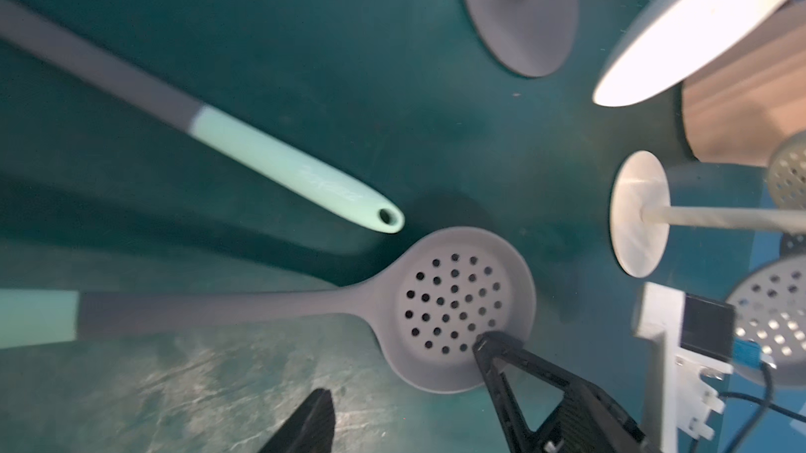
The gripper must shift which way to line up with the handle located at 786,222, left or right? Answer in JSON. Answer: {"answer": "right"}
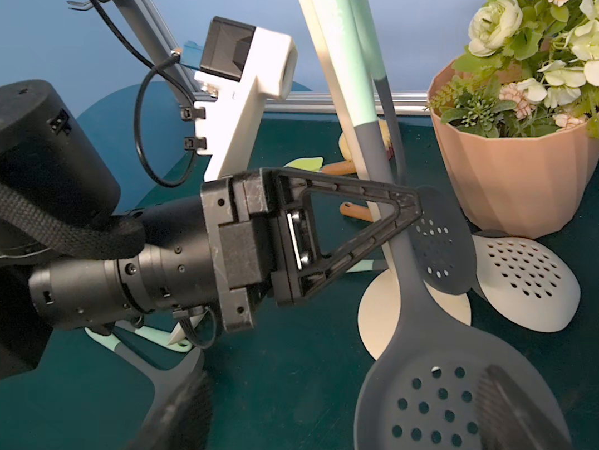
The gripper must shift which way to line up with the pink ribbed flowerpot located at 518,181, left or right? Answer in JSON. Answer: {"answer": "right"}
